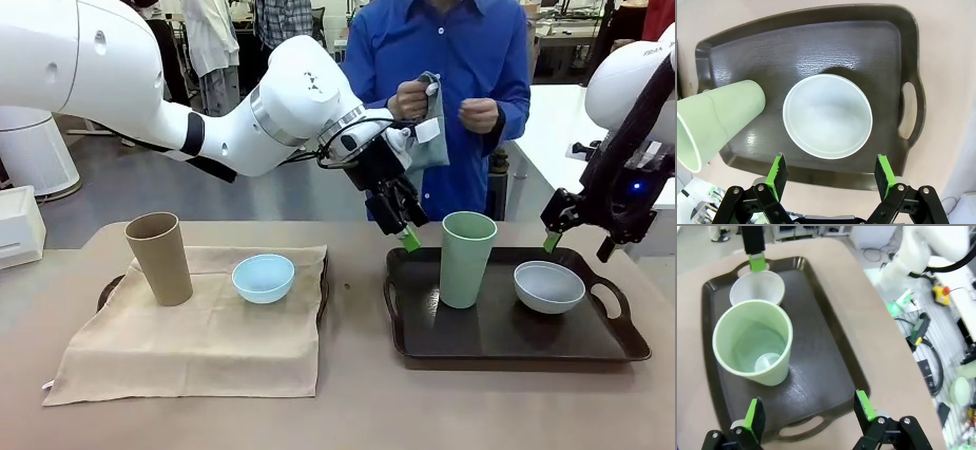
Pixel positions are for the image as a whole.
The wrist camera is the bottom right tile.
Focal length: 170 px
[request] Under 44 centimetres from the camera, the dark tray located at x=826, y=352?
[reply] Yes
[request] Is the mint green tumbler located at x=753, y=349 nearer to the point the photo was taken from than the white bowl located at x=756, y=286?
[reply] Yes
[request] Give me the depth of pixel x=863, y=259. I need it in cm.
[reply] 183.7 centimetres from the camera.
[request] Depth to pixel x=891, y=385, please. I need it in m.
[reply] I'd say 0.343 metres.
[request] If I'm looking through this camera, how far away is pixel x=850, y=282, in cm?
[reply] It's roughly 43.8 centimetres from the lens.
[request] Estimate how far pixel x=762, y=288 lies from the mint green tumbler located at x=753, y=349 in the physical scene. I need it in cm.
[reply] The distance is about 16.1 centimetres.
